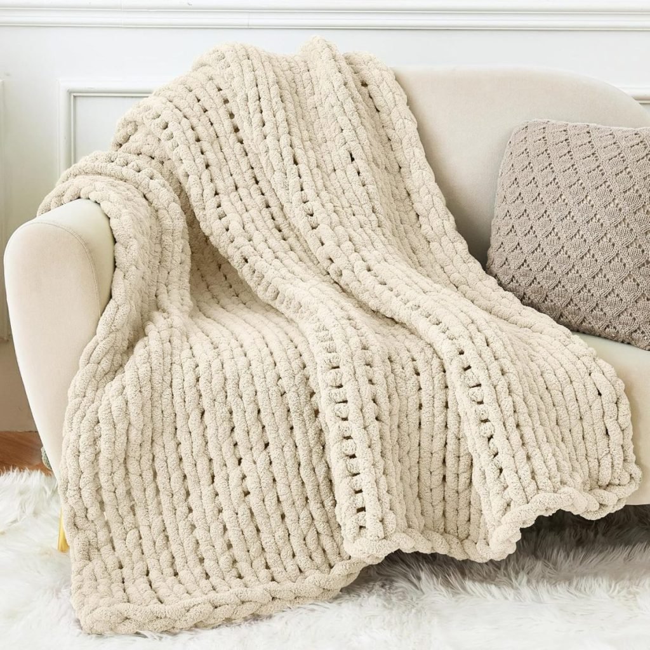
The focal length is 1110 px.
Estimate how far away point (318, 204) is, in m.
2.147
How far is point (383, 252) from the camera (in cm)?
211.7
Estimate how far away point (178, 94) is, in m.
2.248
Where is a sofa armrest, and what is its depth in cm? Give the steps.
Pixel: (57, 304)
Edge pixels: (55, 474), (73, 200)
Size in the image = sqrt((73 - 55)^2 + (474 - 200)^2) = 275 px
Physical size: about 44.6 cm
Depth = focal length * physical size / size in the image = 1110 * 44.6 / 275 = 180.0 cm
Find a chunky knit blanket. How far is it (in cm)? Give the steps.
Pixel: (304, 357)
Edge pixels: (195, 66), (381, 558)
Size in the image = sqrt((381 - 195)^2 + (558 - 66)^2) = 526 px
Physical size: about 88.4 cm
Depth = focal length * physical size / size in the image = 1110 * 88.4 / 526 = 186.5 cm
